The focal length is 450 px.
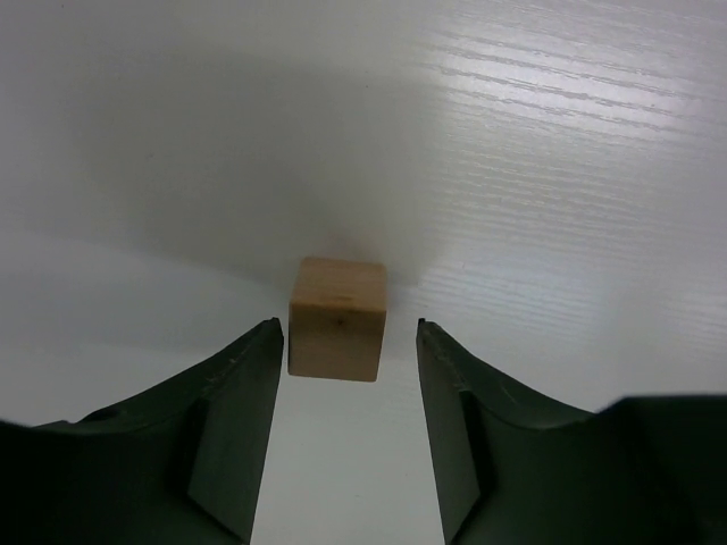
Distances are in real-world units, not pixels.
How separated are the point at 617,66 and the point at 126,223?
0.532 ft

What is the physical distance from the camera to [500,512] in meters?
0.062

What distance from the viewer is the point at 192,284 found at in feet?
0.538

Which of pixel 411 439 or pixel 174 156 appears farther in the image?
pixel 411 439

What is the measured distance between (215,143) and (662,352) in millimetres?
185

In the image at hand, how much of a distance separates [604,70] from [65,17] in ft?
0.500

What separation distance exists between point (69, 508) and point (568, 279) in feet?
0.513

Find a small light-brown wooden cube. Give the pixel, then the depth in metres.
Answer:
(336,318), 0.131 metres

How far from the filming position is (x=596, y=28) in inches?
4.79

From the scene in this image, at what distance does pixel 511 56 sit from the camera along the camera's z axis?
125 mm

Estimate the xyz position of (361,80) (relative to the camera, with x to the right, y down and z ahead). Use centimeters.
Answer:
(-0.2, -5.6, 12.9)

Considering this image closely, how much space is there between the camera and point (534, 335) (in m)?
0.174

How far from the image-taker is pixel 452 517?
86 millimetres

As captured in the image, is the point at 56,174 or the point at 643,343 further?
the point at 643,343

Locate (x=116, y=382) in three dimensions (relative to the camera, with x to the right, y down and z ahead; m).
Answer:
(-0.107, 0.047, 0.188)

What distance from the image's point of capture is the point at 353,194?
0.146 m

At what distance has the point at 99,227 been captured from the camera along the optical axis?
153 millimetres
